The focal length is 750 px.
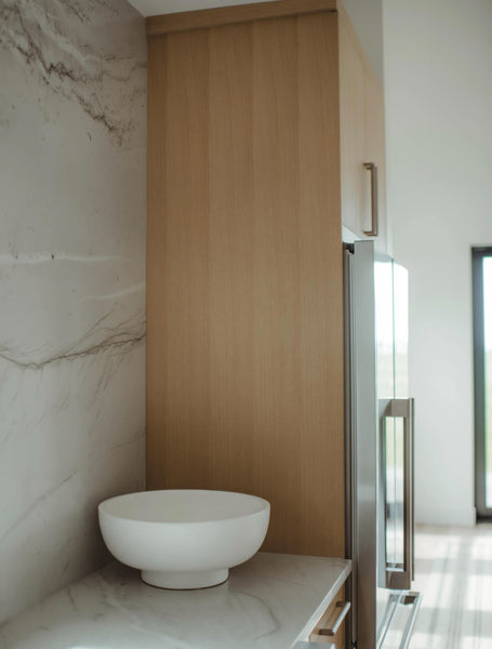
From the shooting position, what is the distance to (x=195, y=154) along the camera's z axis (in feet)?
6.75

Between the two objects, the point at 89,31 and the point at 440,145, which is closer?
the point at 89,31

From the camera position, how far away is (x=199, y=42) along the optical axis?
2059 mm

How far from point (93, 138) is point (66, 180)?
0.18m

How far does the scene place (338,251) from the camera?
1931mm

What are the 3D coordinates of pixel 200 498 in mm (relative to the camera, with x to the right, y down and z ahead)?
(-113, 433, 1866)

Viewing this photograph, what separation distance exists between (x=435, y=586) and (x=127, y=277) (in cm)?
268

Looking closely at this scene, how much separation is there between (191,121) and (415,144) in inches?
136

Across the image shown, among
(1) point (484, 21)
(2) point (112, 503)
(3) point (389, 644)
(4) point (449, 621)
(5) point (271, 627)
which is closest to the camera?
(5) point (271, 627)

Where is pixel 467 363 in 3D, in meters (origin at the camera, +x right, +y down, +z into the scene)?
(1.51, 0.27, 5.11)

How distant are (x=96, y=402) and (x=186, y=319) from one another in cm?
37

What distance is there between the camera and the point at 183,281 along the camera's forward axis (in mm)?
2059

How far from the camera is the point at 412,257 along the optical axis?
17.1 feet

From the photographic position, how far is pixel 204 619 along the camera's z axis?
147cm

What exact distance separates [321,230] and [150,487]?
841 millimetres

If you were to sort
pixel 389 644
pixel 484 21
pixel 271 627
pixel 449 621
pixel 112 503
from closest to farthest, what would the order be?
1. pixel 271 627
2. pixel 112 503
3. pixel 389 644
4. pixel 449 621
5. pixel 484 21

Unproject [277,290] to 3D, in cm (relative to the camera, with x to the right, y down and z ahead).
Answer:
(8, -9, 198)

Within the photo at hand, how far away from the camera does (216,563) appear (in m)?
1.58

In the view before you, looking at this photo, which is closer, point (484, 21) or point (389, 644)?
point (389, 644)

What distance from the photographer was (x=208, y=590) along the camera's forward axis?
1.64m

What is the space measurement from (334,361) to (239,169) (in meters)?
0.58

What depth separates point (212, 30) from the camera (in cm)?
205
